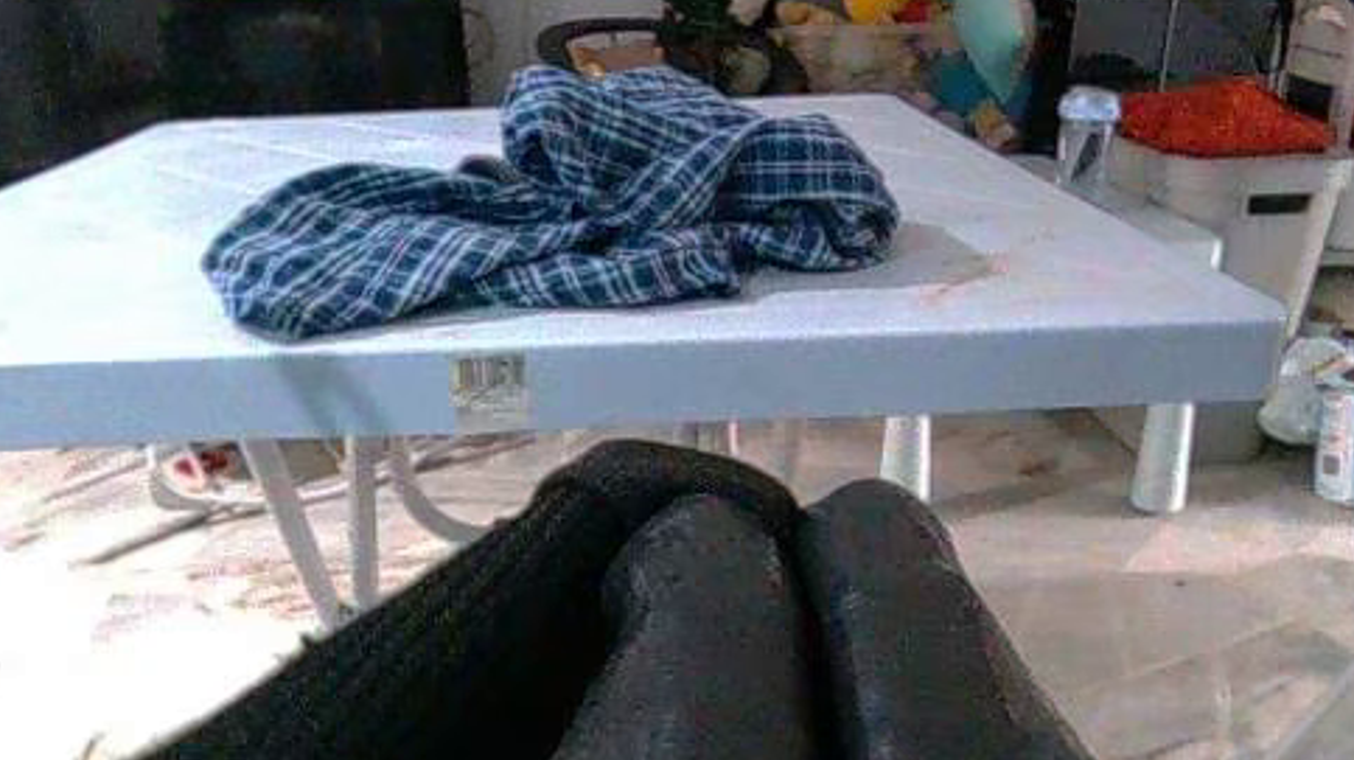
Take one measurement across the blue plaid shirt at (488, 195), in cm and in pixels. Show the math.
Actual size ~ 31.8 cm
Edge pixels: (235, 220), (868, 159)
Size in pixels = sqrt((868 - 235)**2 + (220 - 159)**2) = 636 px
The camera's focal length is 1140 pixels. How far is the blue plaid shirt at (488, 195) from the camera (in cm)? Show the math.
Distance from the camera = focal length * actual size / size in pixels = 1140 * 31.8 / 636 = 57.0 cm
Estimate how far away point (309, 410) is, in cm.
50.5
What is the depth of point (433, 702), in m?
0.08
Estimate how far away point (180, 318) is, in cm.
53.3
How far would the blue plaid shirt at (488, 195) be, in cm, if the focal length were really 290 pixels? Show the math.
Distance from the camera = focal length * actual size / size in pixels = 290 * 31.8 / 636 = 14.5 cm
